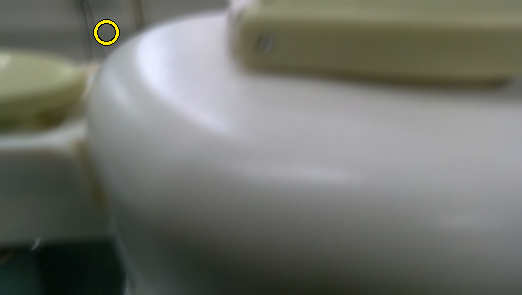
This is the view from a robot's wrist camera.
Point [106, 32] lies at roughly 121 cm from the camera.
